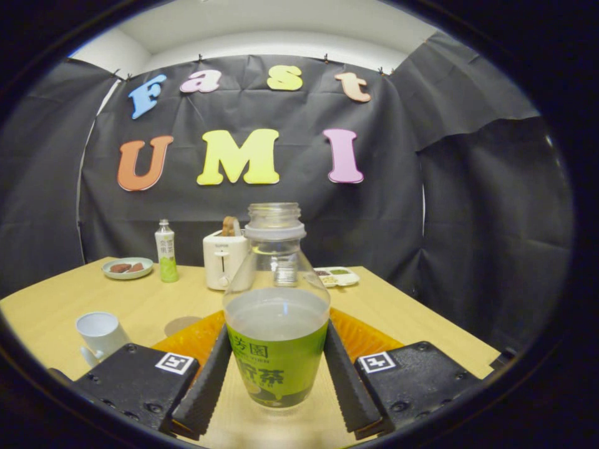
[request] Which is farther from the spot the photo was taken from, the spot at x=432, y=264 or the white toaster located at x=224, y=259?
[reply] The spot at x=432, y=264.
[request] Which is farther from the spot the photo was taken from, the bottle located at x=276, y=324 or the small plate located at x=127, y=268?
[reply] The small plate.
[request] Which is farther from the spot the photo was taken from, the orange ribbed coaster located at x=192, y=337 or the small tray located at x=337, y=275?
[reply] The small tray.
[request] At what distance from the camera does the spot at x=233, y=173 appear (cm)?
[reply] 77 cm.
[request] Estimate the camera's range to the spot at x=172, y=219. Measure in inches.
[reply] 28 in.
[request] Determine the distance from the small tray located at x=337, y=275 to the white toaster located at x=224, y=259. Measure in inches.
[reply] 14 in.
